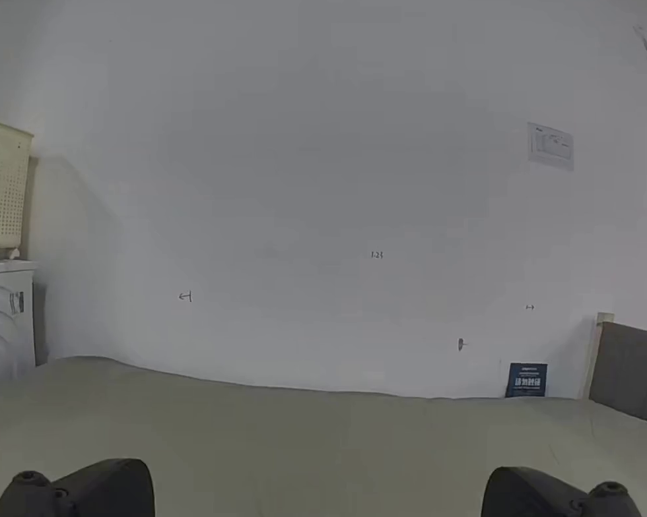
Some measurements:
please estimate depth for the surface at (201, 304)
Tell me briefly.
Approximately 123 cm.
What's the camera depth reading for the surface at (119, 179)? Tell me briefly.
About 124 cm from the camera.
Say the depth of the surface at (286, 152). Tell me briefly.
Around 125 cm.
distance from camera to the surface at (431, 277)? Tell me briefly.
That's 125 cm.
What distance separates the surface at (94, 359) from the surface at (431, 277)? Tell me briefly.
Around 124 cm, point to point.
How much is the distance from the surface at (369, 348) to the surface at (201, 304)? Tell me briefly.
Around 60 cm.
